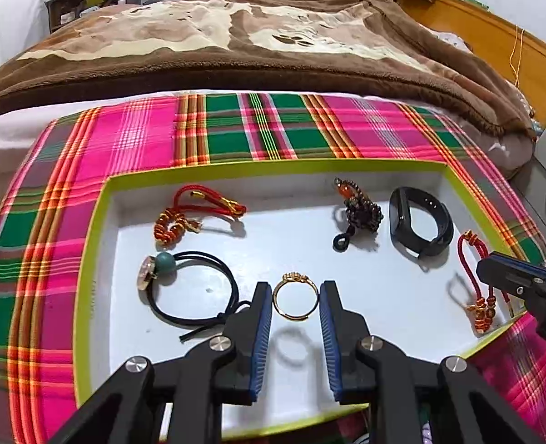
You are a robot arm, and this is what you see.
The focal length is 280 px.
need distance the point at column 141, row 75 to the point at column 476, row 252
(in cm)
Answer: 49.1 centimeters
In terms of depth, which comes first from the camera: the point at column 141, row 75 or the point at column 428, row 91?
Answer: the point at column 141, row 75
If I'm looking through this camera, how far away is the point at column 175, row 123, in cm?
Answer: 25.3 centimeters
Depth to the point at column 476, row 252, please. (in cm)
Answer: 18.9 centimeters
Figure out whether the point at column 396, row 294 or the point at column 454, row 139 is nearer the camera.
Answer: the point at column 396, row 294
For the log: distance between the point at column 175, row 123 and the point at column 357, row 306, in cm?
Answer: 23.0 centimeters
